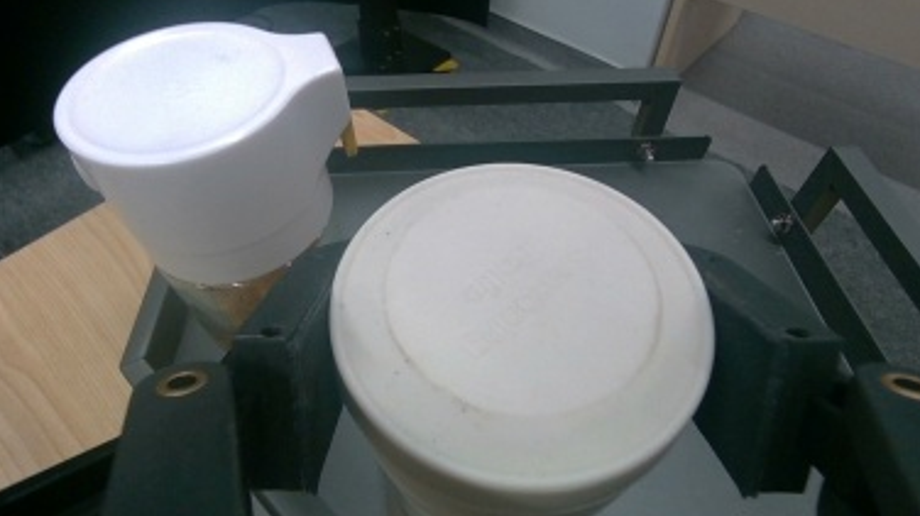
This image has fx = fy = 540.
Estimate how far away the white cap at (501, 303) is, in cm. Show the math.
True size ≈ 5.8 cm
Endpoints: (427, 179), (615, 494)
Size in the image = sqrt((615 - 427)^2 + (494 - 179)^2) = 367 px
Distance = focal length * true size / size in the image = 540 * 5.8 / 367 = 8.5 cm
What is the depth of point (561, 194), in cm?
9.5
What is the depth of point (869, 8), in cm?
110.1
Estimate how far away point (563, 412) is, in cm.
7.0
